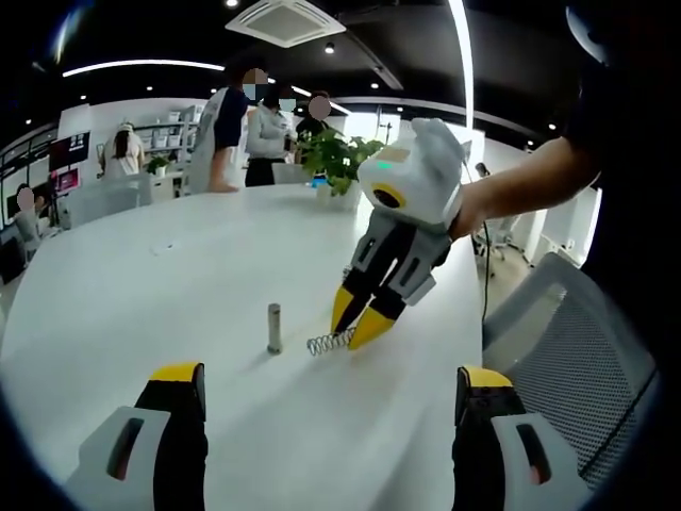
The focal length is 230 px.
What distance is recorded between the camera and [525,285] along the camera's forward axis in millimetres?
251

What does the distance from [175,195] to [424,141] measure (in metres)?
2.961

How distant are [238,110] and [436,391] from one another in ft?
4.243

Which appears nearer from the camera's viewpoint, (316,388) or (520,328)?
(316,388)

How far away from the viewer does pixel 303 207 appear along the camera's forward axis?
85.0 cm

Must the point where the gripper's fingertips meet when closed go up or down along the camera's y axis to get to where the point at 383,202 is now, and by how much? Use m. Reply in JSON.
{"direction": "up", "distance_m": 0.108}

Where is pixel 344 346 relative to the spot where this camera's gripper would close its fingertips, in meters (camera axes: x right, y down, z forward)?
(0.006, 0.031, 0.123)

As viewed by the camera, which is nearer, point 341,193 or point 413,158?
point 413,158

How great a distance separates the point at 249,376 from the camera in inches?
7.23

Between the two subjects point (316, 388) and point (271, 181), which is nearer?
point (316, 388)

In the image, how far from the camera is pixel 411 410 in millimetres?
170

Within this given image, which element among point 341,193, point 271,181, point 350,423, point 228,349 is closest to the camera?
point 350,423

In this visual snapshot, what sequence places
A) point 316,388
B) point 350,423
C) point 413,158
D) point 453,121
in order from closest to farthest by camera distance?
1. point 413,158
2. point 350,423
3. point 316,388
4. point 453,121

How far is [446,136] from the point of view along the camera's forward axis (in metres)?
0.122

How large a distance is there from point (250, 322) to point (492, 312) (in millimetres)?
367

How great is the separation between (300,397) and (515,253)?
18.506 feet

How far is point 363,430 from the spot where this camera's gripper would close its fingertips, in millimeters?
88

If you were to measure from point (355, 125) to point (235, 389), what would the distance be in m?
6.361

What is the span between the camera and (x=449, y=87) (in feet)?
10.069

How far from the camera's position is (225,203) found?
0.793m

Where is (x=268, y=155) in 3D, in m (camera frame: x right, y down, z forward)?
(-0.451, -0.733, 1.337)

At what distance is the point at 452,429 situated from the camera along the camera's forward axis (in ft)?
0.479

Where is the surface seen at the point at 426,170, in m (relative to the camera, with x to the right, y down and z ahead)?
(0.061, -0.064, 0.135)

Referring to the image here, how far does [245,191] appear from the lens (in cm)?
109.0

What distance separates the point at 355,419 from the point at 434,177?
0.201 metres

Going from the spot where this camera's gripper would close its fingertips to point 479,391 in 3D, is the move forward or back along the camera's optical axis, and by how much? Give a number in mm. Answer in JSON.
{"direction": "back", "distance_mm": 45}

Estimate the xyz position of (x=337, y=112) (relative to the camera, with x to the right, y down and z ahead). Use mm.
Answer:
(50, -4266, 5239)
